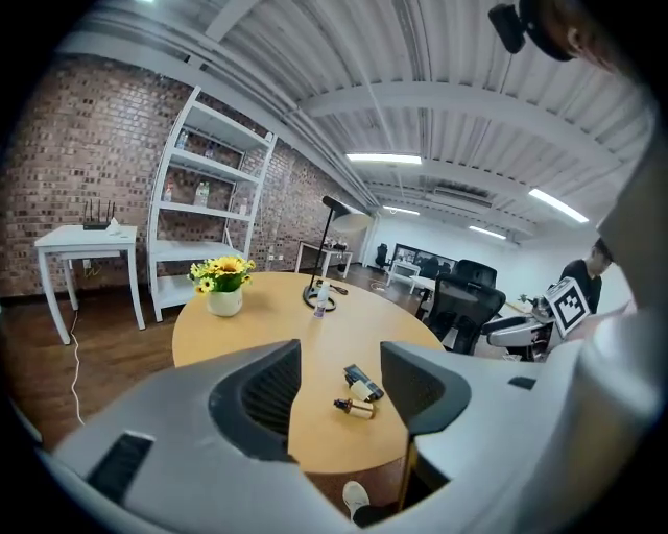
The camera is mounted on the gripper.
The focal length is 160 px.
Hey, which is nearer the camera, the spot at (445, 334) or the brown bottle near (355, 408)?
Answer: The brown bottle near (355, 408)
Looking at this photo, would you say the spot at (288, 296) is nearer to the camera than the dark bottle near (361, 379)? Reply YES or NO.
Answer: NO
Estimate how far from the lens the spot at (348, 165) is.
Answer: Roughly 310.1 centimetres
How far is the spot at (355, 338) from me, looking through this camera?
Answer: Roughly 50.3 centimetres
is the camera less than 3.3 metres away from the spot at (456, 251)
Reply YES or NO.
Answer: NO
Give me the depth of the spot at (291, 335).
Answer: Roughly 43.6 centimetres
